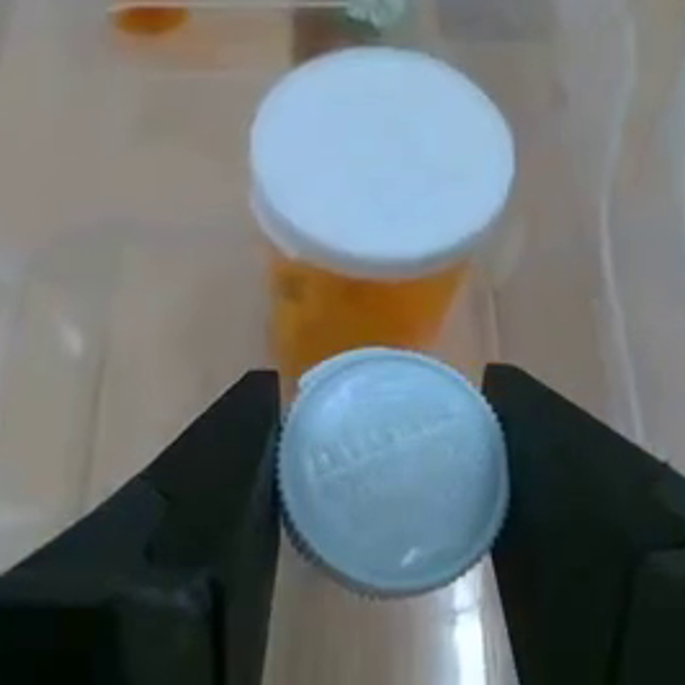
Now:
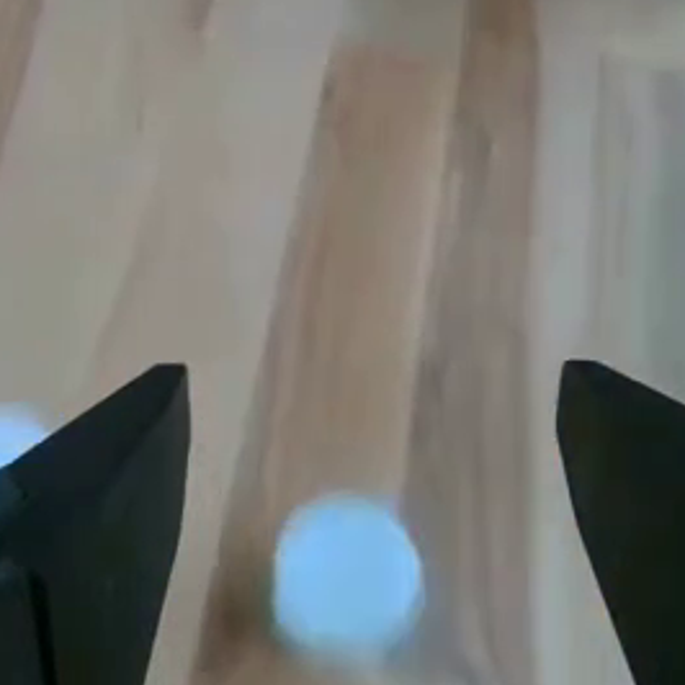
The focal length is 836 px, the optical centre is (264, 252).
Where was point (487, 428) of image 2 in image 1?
out of view
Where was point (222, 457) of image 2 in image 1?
out of view
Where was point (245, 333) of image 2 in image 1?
out of view
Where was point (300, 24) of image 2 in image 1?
out of view
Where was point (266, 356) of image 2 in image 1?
out of view
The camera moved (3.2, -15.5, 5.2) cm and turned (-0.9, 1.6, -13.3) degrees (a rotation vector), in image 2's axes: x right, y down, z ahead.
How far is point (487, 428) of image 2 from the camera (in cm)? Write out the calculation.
Same point in image 1: out of view, so can't triangulate
Estimated depth ≈ 22.8 cm
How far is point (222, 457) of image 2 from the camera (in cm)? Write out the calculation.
Same point in image 1: out of view, so can't triangulate
Estimated depth ≈ 21.6 cm
